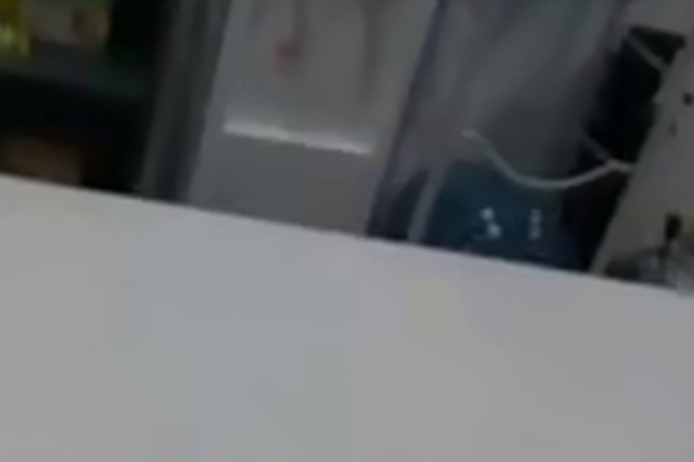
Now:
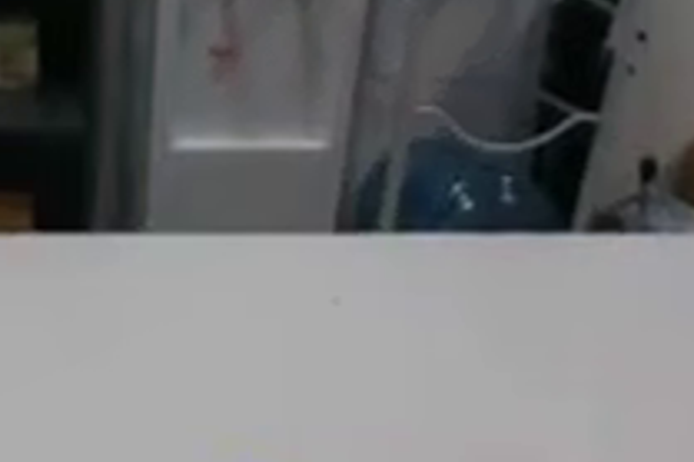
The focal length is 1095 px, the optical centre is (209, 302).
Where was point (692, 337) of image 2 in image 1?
[657, 380]
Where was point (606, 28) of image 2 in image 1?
[655, 85]
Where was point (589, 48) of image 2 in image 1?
[636, 101]
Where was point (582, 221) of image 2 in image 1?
[601, 265]
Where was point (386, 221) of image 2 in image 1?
[415, 234]
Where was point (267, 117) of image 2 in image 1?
[317, 117]
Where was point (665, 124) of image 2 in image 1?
out of view
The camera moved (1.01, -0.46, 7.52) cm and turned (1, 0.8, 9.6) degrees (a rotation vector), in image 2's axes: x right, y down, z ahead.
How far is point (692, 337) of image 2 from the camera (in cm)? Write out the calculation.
In image 1: (657, 380)
Lens distortion: small
With the camera's turn undone = (657, 380) rotated by (-1, -0.8, -9.6) degrees = (648, 324)
Disparity in x = 648 - 692 = -44 px
Pixels from centre = 648 - 209 = 439 px
Depth = (focal length · move right - pixels from centre · move ahead) / disparity = (1095 · 1.01 - 439 · 7.52) / (-44) = (1105.95 - 3301.28) / (-44) = -2195.33 / (-44) = 49.9 cm
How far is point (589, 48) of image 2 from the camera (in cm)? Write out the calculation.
In image 1: (636, 101)
Lens distortion: small
With the camera's turn undone = (636, 101) rotated by (-1, -0.8, -9.6) degrees = (580, 55)
Disparity in x = 580 - 589 = -9 px, too small to triangulate
Estimated depth ≈ 179.9 cm
